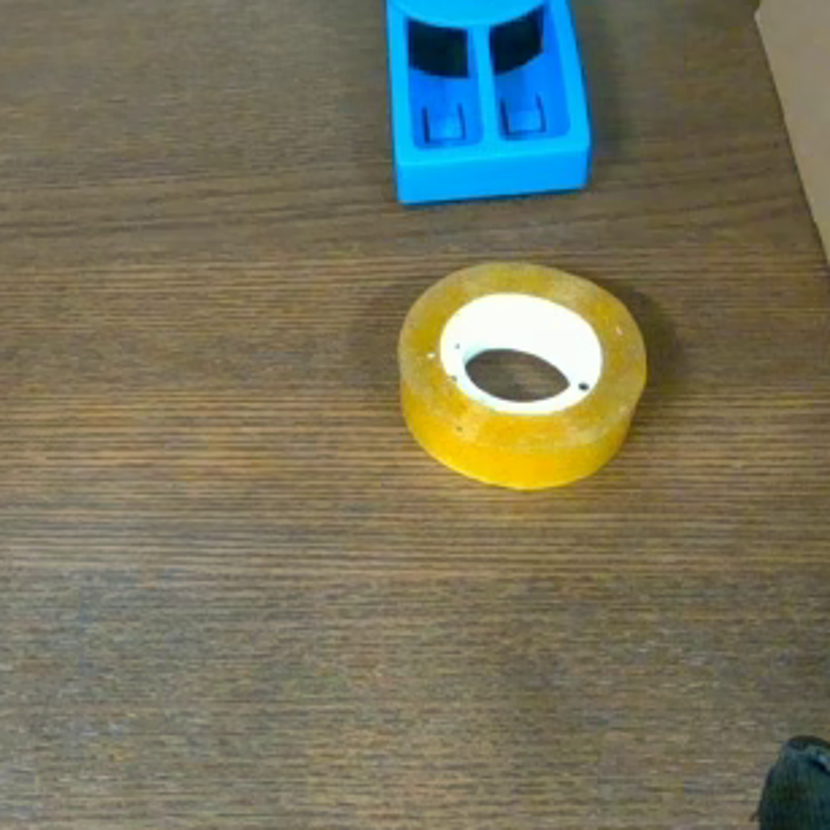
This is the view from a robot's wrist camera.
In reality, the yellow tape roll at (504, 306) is 6 cm wide.
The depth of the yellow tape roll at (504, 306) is 21 cm.
